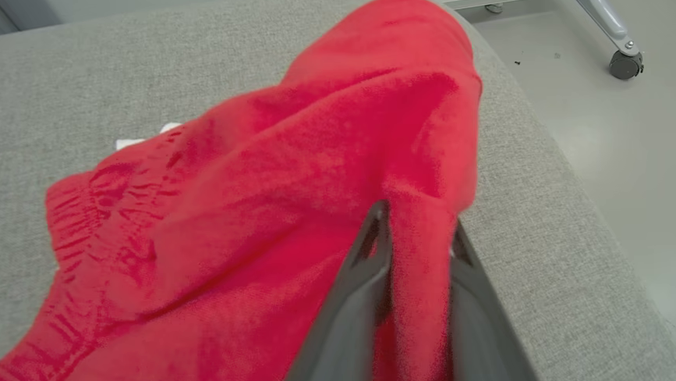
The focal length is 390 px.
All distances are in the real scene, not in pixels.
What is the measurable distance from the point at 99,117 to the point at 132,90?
19 mm

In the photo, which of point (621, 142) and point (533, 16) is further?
point (533, 16)

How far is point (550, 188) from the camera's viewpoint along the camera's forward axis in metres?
0.19

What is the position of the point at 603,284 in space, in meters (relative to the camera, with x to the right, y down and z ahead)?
(0.127, 0.046, 0.168)

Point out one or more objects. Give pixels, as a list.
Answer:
- wheeled frame leg [619,56]
- garment [272,211]

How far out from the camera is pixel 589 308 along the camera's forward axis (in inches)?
6.38

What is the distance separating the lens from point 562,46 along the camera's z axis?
738 mm

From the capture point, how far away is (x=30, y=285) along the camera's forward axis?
5.84 inches

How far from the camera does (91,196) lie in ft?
0.53

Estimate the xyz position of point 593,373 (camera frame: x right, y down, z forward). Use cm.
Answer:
(10.8, 7.9, 15.0)

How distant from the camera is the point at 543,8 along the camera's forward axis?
78.7 cm

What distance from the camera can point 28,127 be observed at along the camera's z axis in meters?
0.18

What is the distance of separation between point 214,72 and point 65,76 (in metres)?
0.06

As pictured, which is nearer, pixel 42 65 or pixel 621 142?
pixel 42 65

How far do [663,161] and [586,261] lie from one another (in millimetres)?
630

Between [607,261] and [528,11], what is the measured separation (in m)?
0.80

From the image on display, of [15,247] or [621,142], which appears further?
[621,142]

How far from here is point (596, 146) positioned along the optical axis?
0.61 metres
